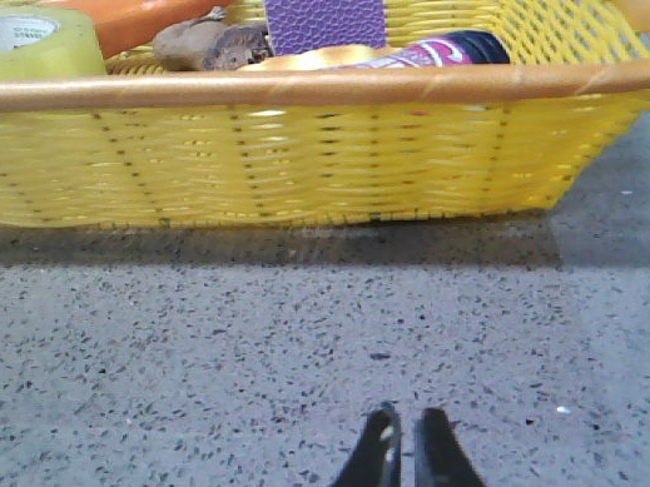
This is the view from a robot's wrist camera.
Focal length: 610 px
If I want the jaws centered on the yellow basket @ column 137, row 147 vertically in the wrist view, how far up or down do I go (inches)?
=> up 1.7 inches
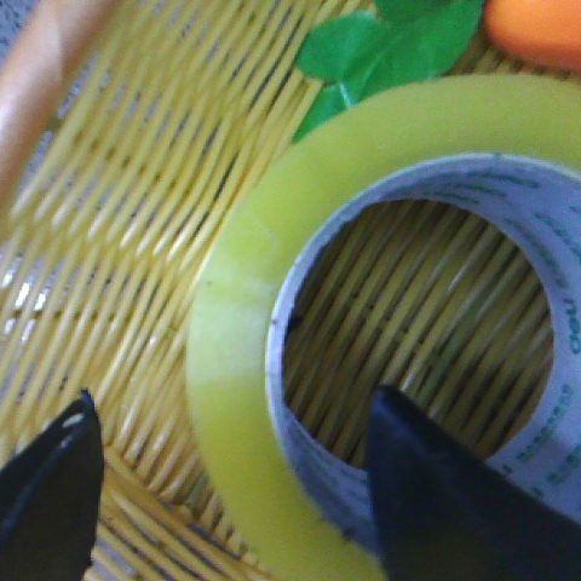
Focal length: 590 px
If I want the jaws centered on the tape vertically in the wrist view, how far up or down do I go (inches)?
=> up 2.1 inches
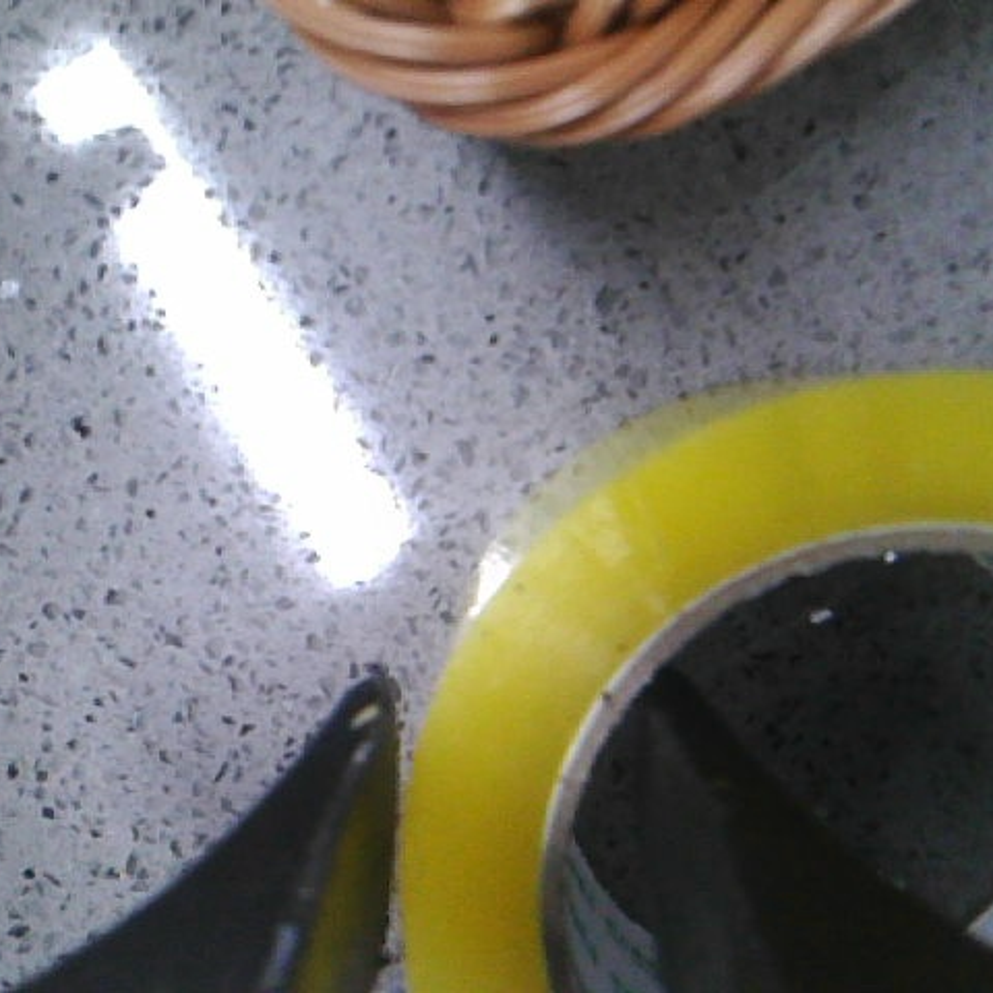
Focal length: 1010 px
If I want the jaws centered on the brown wicker basket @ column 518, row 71 vertically in the wrist view, how far up or down do I go (inches)?
=> up 2.9 inches
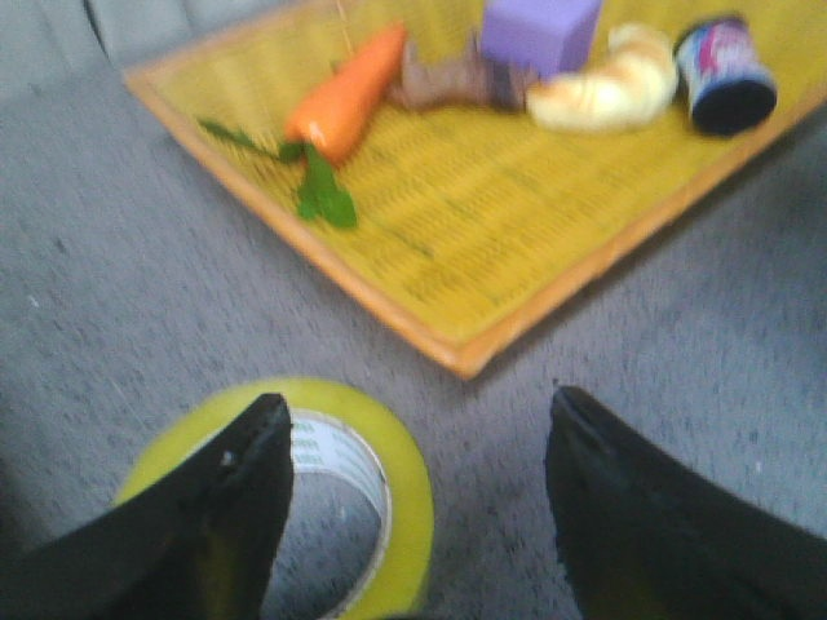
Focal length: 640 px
If I want the jaws centered on the orange carrot vertically in the wrist view, how far up or down do I go (inches)?
=> up 1.3 inches
